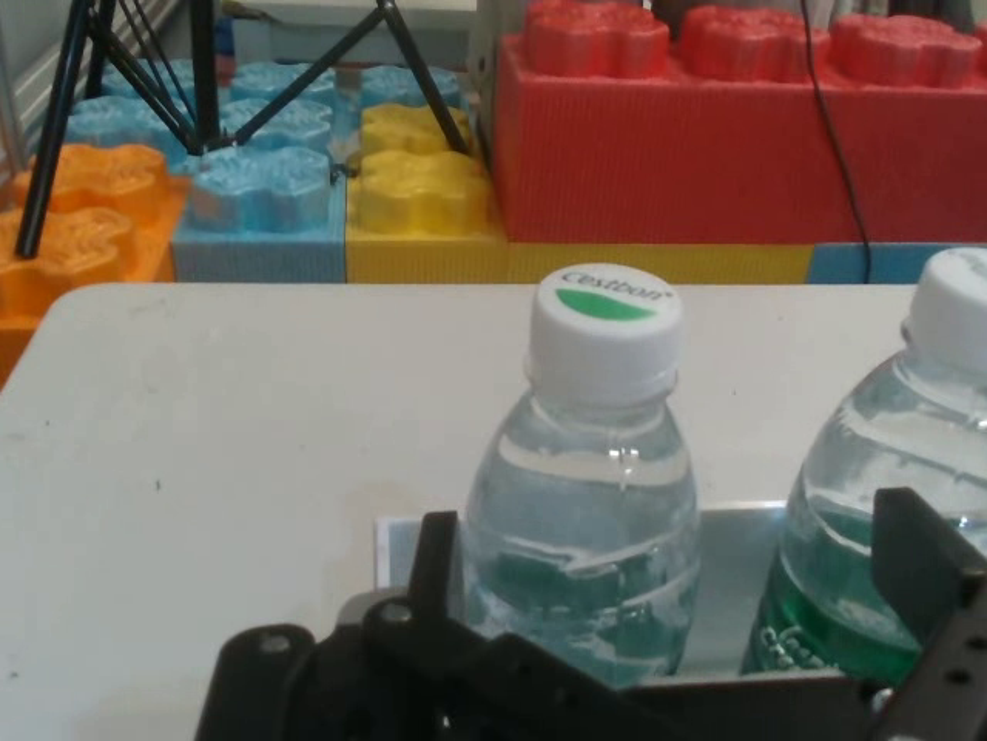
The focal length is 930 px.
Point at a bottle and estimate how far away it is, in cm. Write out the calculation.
Pixel: (580, 528)
Edge pixels: (475, 480), (691, 473)
Size in the image = sqrt((691 - 475)^2 + (480 - 473)^2) = 216 px
Actual size: about 5.0 cm
Distance from the camera = focal length * actual size / size in the image = 930 * 5.0 / 216 = 21.5 cm
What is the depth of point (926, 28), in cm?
89.1
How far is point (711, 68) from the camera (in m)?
0.826
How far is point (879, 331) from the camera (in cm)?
57.5
